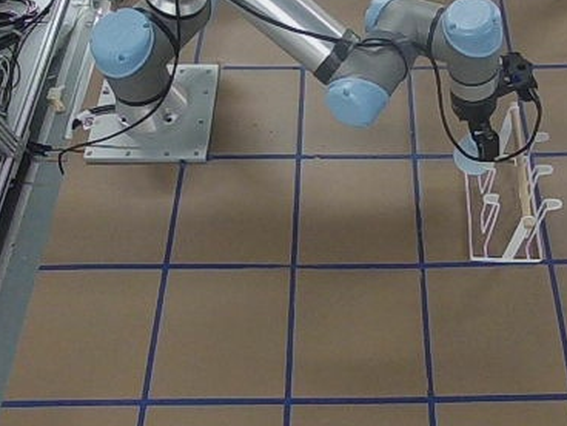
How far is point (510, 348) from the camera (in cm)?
98.2
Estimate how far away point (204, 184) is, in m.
1.15
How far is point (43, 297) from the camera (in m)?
1.03
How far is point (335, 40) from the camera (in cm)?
73.1
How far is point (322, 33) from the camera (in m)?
0.73
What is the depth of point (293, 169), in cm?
116.4
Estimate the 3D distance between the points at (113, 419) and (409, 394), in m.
0.49
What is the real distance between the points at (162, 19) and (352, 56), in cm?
50.8
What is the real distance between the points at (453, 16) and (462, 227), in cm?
46.8
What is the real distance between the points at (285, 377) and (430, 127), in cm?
58.4
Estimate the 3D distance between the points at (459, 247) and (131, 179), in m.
0.67
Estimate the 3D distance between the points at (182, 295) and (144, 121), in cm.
37.0
